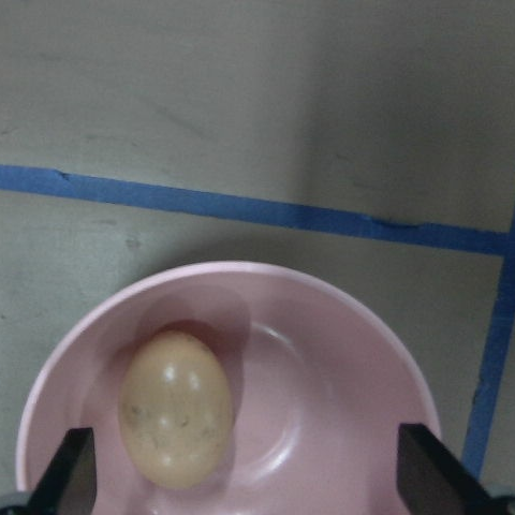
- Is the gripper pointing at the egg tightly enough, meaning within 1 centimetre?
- No
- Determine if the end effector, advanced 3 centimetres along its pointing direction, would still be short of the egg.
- No
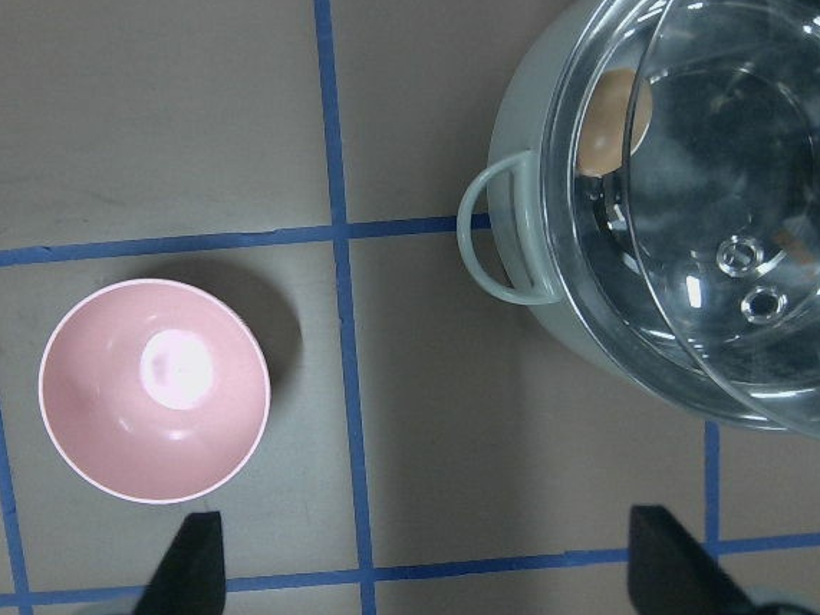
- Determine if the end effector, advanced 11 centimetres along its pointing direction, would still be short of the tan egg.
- Yes
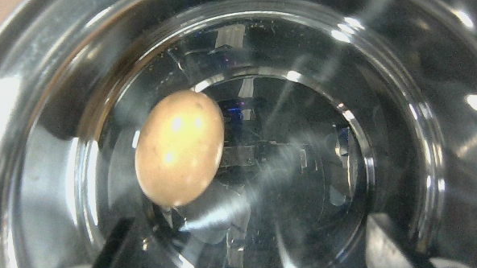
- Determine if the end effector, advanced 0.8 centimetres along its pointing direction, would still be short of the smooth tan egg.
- Yes
